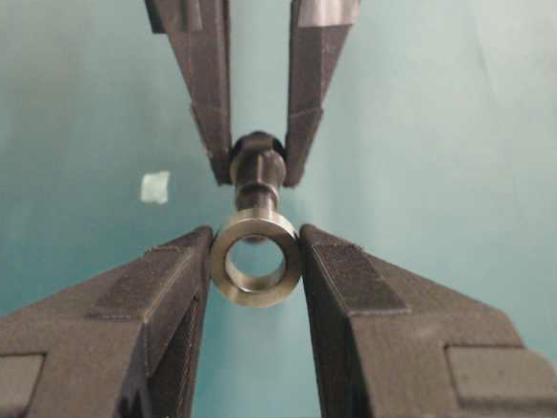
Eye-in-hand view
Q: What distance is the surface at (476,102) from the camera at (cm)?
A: 34.1 cm
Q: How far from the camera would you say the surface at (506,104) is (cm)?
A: 34.8 cm
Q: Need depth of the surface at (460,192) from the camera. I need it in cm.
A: 31.2 cm
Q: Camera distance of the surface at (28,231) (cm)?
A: 25.1 cm
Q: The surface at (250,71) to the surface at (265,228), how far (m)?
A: 0.172 m
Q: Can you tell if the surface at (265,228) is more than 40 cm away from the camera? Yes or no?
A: no
